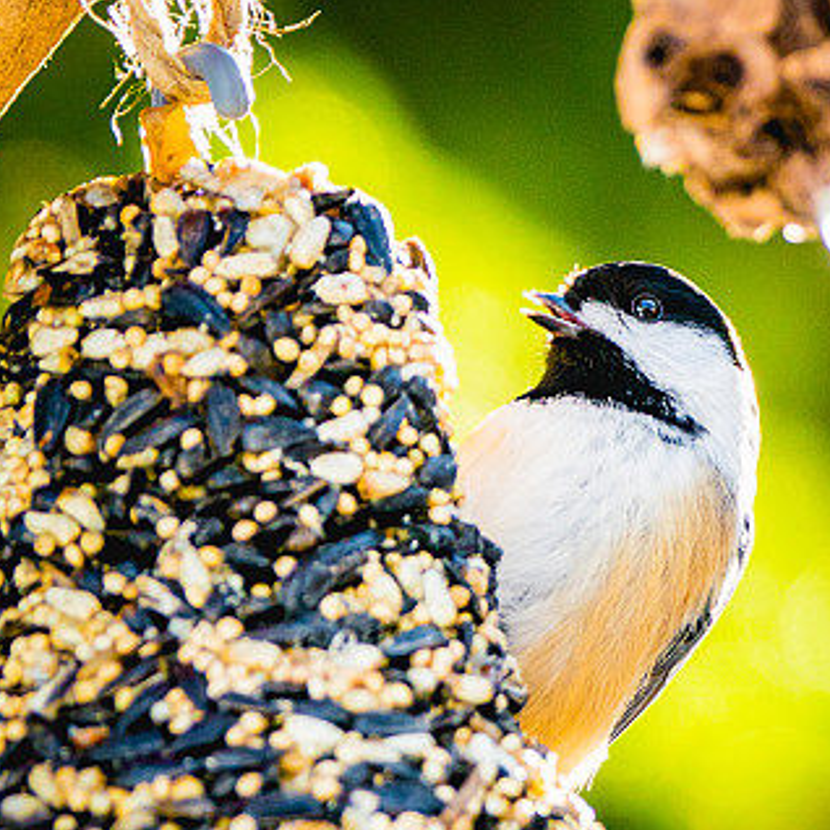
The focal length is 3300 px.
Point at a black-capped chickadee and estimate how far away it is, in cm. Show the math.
Position in the image: (617, 499)
Opposite edges: (575, 781), (653, 264)
Size in the image = √((653 - 575)² + (781 - 264)²) = 523 px
True size ≈ 9.1 cm
Depth = focal length × true size / size in the image = 3300 × 9.1 / 523 = 57.4 cm
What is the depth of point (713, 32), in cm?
42.2
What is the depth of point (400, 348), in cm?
50.5
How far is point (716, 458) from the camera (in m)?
0.595
